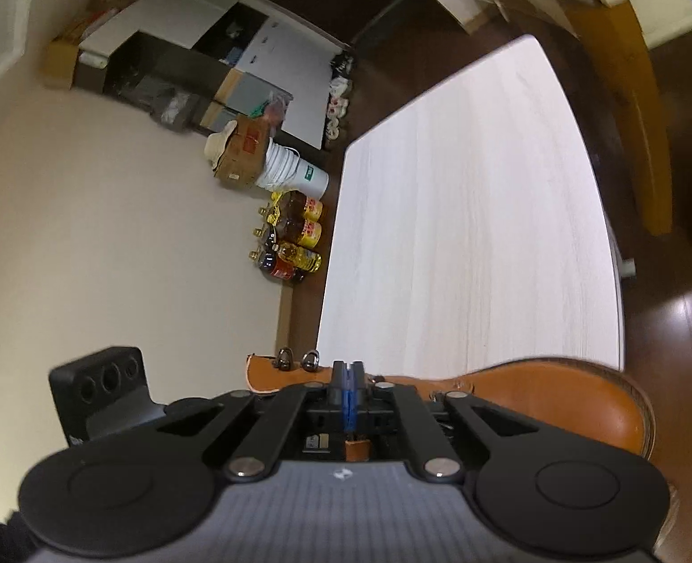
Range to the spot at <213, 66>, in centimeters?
approximately 176.7 cm

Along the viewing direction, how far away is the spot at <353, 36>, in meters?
approximately 2.541 m

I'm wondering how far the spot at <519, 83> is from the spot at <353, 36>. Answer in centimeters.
approximately 307.7 cm

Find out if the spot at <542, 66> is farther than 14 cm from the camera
yep

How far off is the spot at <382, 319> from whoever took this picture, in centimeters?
approximately 39.4 cm

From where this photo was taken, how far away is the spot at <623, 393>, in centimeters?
approximately 14.0 cm

